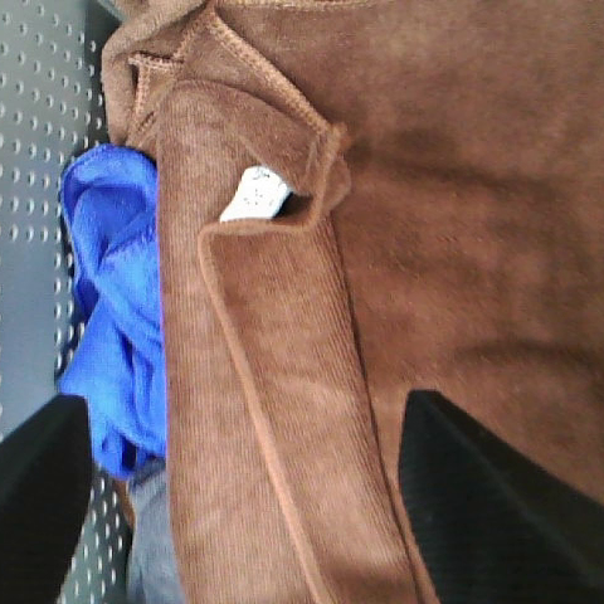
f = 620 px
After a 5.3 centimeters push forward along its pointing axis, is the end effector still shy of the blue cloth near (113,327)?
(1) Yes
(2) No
1

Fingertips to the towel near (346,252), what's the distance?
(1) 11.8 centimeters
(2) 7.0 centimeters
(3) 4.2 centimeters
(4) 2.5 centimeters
1

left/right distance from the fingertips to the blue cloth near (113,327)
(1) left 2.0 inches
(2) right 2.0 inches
1

